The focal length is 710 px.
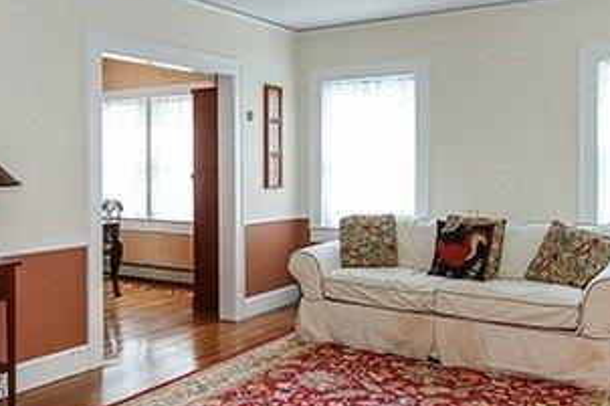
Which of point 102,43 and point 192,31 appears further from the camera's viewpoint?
point 192,31

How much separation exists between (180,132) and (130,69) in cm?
104

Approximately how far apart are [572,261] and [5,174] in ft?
11.2

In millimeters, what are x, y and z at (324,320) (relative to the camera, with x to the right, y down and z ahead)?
(132, 839, 5054)

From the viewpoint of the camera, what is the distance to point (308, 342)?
5084 mm

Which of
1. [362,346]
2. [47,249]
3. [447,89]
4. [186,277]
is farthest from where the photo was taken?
[186,277]

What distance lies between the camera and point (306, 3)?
18.3 feet

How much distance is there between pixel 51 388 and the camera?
13.1ft

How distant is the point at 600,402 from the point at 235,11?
388 centimetres

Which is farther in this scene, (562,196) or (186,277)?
(186,277)

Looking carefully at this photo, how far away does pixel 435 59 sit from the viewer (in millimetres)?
6030

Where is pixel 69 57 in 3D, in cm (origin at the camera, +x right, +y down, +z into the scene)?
(-143, -88, 429)

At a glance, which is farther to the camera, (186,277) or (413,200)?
(186,277)

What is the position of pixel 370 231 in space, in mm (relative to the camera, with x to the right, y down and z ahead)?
(489, 218, 5413)

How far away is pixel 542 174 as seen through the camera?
5596 mm

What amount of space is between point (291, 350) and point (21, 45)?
2.59 metres

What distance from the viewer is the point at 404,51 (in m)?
6.17

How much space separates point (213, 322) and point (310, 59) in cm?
258

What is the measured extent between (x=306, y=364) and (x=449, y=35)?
9.96 feet

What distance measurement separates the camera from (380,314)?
480 cm

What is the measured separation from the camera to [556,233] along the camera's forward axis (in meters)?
4.77

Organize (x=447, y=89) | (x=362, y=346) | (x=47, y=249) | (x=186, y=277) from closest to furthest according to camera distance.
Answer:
(x=47, y=249)
(x=362, y=346)
(x=447, y=89)
(x=186, y=277)

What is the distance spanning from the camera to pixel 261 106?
6.27 m
